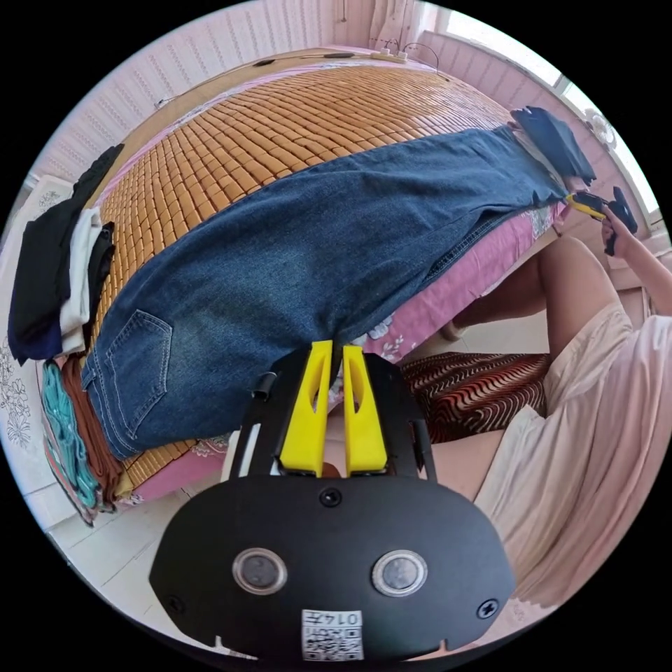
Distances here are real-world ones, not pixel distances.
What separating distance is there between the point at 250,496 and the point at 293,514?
0.014m

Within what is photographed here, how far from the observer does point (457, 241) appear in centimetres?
15.9

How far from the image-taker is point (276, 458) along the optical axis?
0.061 meters

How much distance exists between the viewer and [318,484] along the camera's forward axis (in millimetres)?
49

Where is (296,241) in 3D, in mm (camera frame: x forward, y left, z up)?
(150, 33, 85)

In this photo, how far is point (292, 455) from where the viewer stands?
0.062 m

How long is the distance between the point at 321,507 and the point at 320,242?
0.168m

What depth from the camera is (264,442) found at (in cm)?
6.5

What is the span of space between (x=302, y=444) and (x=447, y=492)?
0.170ft

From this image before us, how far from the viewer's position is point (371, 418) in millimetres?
75

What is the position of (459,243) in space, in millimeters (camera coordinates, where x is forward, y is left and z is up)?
(160, -123, 98)

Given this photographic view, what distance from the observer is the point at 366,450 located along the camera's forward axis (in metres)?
0.064

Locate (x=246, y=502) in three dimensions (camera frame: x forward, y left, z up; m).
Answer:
(0.042, 0.026, -0.046)

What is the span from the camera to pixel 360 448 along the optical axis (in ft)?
0.212

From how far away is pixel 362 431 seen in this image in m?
0.071
